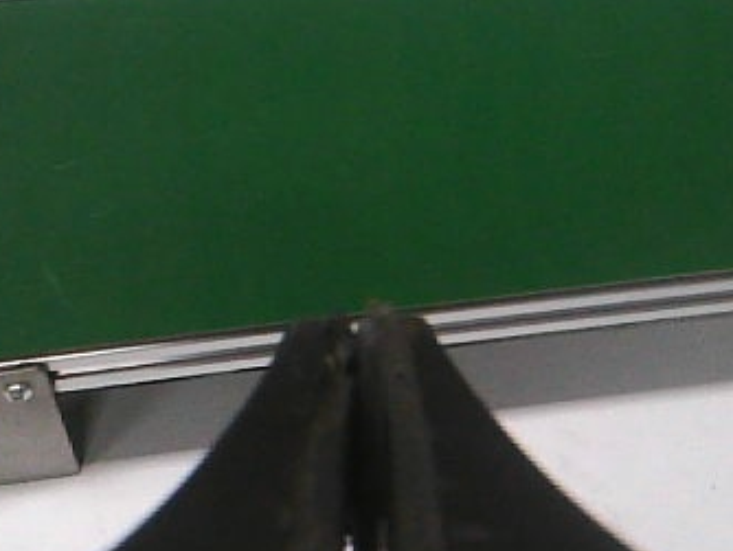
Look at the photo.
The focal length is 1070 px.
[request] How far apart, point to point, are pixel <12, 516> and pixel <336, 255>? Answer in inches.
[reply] around 5.2 in
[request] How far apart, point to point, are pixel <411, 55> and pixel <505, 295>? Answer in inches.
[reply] around 4.0 in
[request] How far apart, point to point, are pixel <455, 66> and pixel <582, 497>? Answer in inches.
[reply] around 5.9 in
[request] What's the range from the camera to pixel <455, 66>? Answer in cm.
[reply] around 37.4 cm
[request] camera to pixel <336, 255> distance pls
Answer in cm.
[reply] around 32.8 cm
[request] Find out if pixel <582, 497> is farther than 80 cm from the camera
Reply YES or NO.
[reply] NO
